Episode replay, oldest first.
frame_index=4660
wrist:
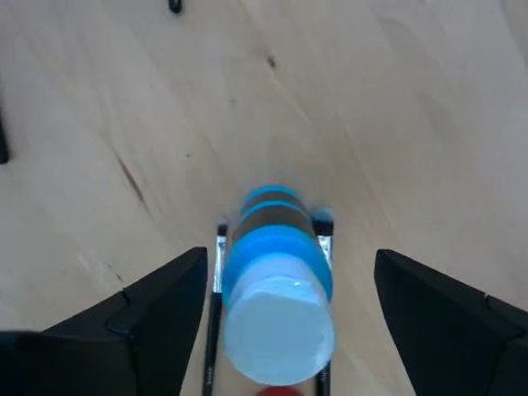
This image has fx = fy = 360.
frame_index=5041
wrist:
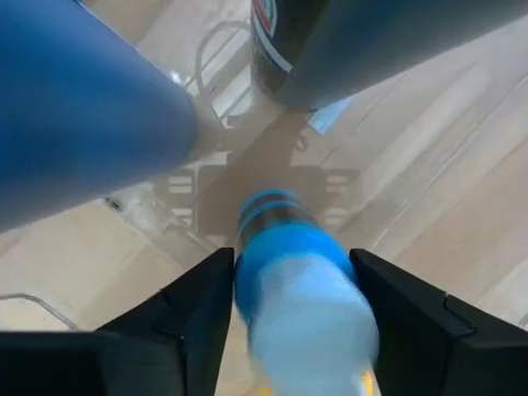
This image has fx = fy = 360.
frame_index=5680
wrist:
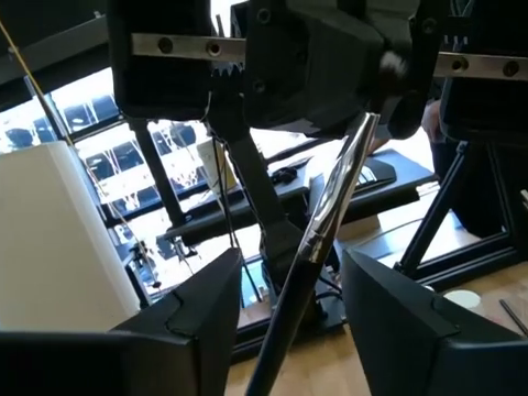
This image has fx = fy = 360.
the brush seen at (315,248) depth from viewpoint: 0.09 meters
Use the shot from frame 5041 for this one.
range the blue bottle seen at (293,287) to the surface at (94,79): 0.05 meters
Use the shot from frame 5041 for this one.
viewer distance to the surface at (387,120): 0.17 meters
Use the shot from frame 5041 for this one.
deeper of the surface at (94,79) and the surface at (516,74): The surface at (516,74)
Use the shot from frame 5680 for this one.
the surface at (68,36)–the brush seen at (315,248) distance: 3.26 meters
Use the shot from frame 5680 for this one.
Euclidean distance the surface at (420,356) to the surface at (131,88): 0.15 meters
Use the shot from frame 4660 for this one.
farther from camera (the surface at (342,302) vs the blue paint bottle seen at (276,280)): The surface at (342,302)
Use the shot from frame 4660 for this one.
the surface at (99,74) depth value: 0.16 meters
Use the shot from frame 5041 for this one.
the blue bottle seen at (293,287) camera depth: 0.07 meters
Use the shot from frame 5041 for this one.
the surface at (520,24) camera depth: 0.17 meters
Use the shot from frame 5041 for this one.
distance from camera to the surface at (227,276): 0.09 meters
